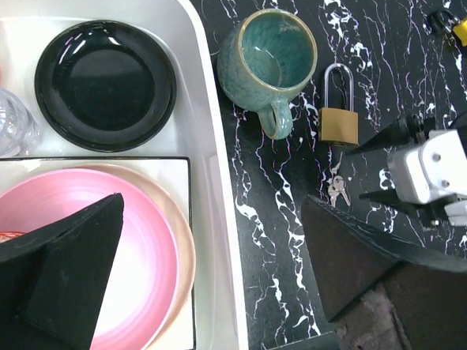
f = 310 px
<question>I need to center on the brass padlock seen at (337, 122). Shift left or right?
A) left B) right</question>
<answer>B) right</answer>
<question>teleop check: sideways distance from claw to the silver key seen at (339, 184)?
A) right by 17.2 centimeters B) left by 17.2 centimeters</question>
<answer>A) right by 17.2 centimeters</answer>
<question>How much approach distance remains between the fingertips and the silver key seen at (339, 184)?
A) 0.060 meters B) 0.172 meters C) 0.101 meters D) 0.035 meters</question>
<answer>B) 0.172 meters</answer>
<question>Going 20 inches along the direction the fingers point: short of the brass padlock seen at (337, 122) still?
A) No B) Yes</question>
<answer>A) No</answer>
